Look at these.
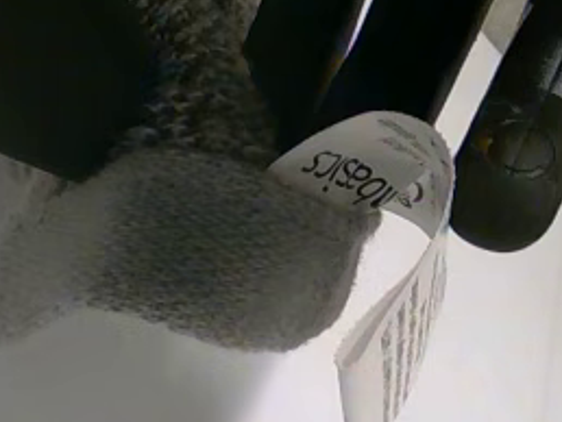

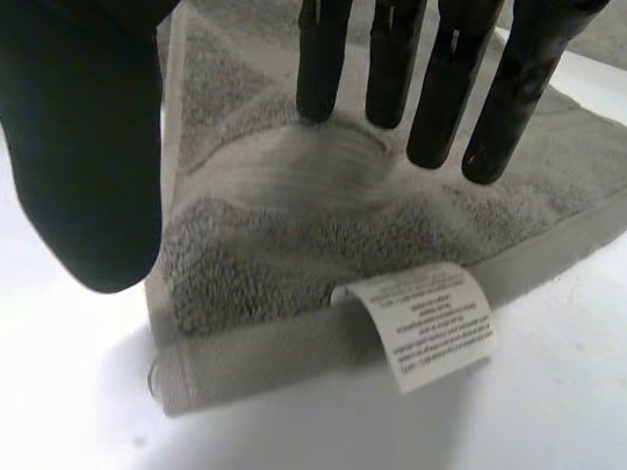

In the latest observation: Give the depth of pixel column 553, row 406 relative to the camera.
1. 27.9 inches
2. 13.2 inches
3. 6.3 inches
3
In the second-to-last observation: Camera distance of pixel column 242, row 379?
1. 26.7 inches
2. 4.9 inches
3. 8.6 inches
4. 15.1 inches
3
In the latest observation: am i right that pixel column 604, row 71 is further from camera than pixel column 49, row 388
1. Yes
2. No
1
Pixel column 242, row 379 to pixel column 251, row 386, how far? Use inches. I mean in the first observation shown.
0.1 inches
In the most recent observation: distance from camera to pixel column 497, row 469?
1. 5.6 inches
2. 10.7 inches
1
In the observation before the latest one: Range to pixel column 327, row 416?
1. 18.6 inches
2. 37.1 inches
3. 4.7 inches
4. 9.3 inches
4
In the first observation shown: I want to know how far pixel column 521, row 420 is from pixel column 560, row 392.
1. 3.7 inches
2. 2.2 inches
2
